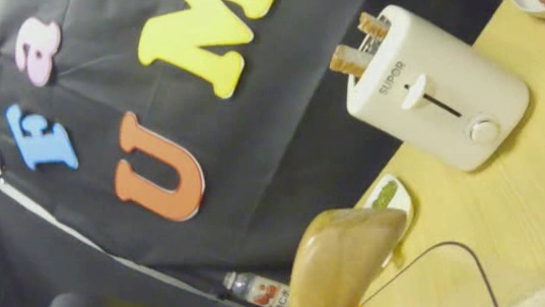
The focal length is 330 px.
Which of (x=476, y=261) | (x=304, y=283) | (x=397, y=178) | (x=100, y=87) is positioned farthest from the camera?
(x=100, y=87)

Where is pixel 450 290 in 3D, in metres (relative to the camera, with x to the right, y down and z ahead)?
(0.177, 0.157, 0.266)

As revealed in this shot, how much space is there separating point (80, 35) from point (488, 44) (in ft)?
3.136

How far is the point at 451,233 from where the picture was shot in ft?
1.038

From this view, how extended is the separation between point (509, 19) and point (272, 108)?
510 mm

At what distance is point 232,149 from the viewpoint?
0.761 metres

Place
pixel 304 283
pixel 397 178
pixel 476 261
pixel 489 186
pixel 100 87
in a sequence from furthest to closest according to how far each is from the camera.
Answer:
pixel 100 87, pixel 397 178, pixel 489 186, pixel 476 261, pixel 304 283

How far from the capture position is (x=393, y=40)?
0.874ft

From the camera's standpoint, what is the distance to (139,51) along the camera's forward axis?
2.406ft

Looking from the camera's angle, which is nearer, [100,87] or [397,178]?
[397,178]

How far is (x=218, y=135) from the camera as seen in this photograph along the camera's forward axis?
2.483 feet

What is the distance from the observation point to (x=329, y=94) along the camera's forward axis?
654 mm

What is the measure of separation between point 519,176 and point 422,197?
177 mm

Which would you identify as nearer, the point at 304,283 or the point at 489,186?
the point at 304,283

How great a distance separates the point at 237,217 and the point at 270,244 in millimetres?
120

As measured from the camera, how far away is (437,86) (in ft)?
0.844

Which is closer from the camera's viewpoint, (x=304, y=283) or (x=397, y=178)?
(x=304, y=283)

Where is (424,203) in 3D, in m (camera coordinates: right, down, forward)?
(0.209, 0.077, 0.407)

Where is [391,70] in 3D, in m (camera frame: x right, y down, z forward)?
(0.104, -0.086, 0.269)

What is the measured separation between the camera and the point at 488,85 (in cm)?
24.4

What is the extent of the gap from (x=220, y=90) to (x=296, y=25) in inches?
9.33

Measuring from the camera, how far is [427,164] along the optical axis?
453mm

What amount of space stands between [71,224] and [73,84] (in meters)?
0.486
